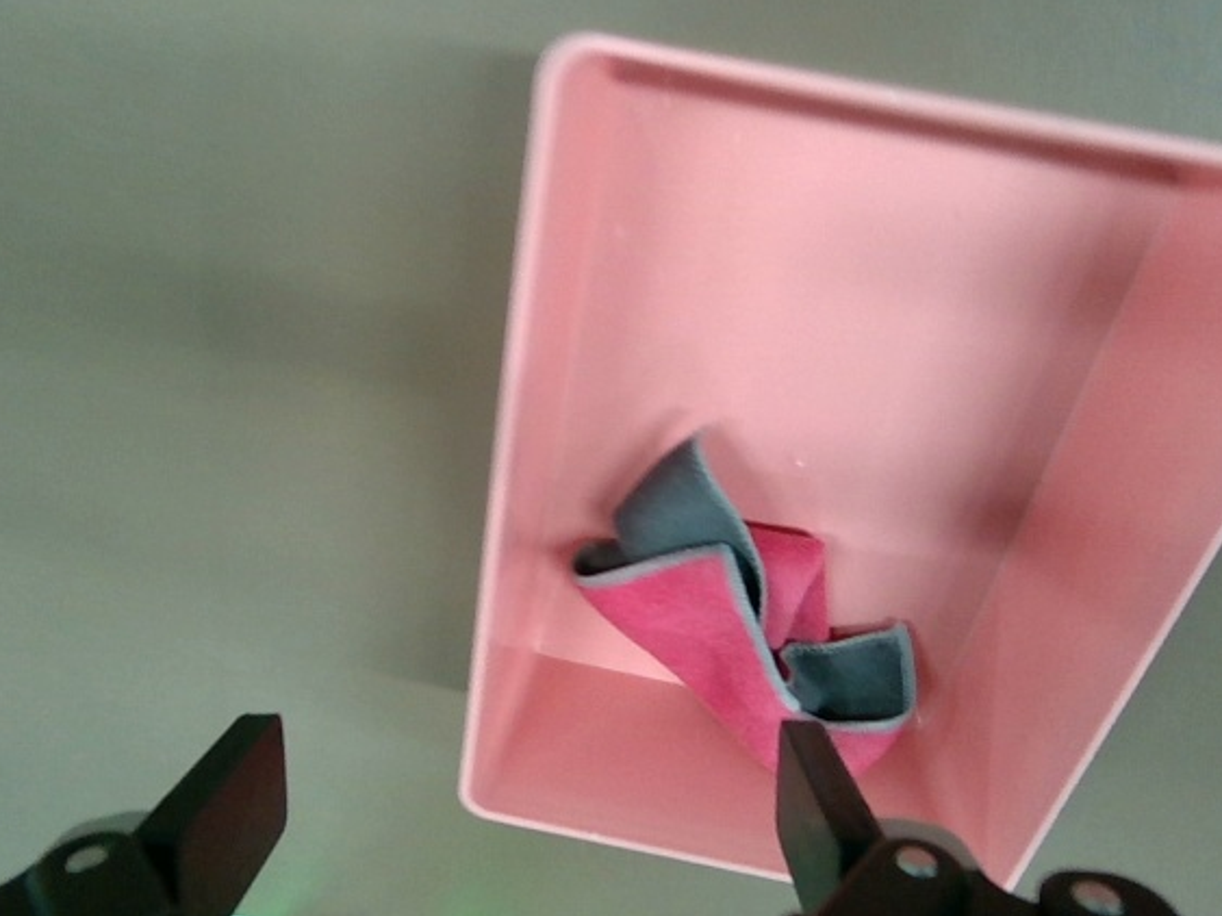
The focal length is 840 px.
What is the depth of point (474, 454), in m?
0.41
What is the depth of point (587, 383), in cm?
38.3
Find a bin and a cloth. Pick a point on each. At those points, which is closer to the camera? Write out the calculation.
Bin: pixel (849, 235), depth ≈ 34.0 cm
Cloth: pixel (732, 637), depth ≈ 37.9 cm
Depths: 34.0 < 37.9
Closer to the camera: bin
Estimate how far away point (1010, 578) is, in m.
0.39
